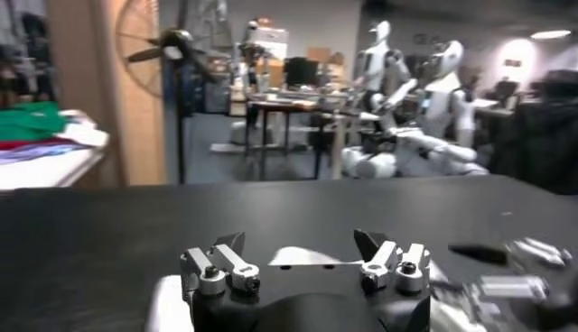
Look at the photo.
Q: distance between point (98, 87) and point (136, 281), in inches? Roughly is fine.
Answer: 49 in
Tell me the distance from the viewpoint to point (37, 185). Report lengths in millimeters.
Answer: 587 mm
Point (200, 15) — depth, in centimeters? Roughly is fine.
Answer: 657 cm
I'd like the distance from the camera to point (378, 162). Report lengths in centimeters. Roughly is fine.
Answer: 293 cm
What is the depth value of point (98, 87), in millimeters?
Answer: 1292 mm
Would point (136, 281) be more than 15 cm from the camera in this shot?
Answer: Yes
